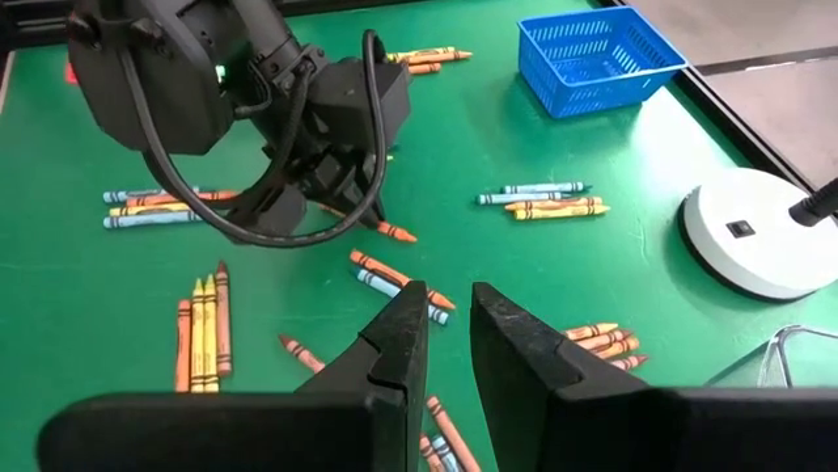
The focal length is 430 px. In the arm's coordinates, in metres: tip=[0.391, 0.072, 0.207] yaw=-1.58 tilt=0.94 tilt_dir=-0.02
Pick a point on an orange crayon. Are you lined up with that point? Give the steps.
Orange crayon: at (359, 257)
Where the gripper would land if lowered straight down: (425, 433)
Error right in the picture ≈ -0.053 m
Error up in the picture ≈ 0.130 m
Picture right, in the arm's axes = (cos(yaw), sin(yaw)) = (cos(-1.58), sin(-1.58)) = (-0.009, -1.000)
Picture up, in the arm's axes = (-sin(yaw), cos(yaw)) = (1.000, -0.009)
Move = error right × picture right + error up × picture up = -0.053 × (-0.009, -1.000) + 0.130 × (1.000, -0.009) = (0.130, 0.052) m
Target = tip + move = (0.391, 0.072) + (0.130, 0.052) = (0.521, 0.124) m
Length of the move = √(0.130² + 0.052²) = 0.140 m
Lined up (within 0.02 m)? 0.140 ≥ 0.02, so no
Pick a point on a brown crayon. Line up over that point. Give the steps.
Brown crayon: at (449, 428)
Where the gripper would land if lowered straight down: (425, 433)
Error right in the picture ≈ 0.016 m
Error up in the picture ≈ 0.003 m
Picture right, in the arm's axes = (cos(yaw), sin(yaw)) = (cos(-1.58), sin(-1.58)) = (-0.009, -1.000)
Picture up, in the arm's axes = (-sin(yaw), cos(yaw)) = (1.000, -0.009)
Move = error right × picture right + error up × picture up = 0.016 × (-0.009, -1.000) + 0.003 × (1.000, -0.009) = (0.003, -0.016) m
Target = tip + move = (0.391, 0.072) + (0.003, -0.016) = (0.394, 0.056) m
Length of the move = √(0.003² + (-0.016)²) = 0.016 m
Lined up already (within 0.02 m)? 0.016 < 0.02, so yes
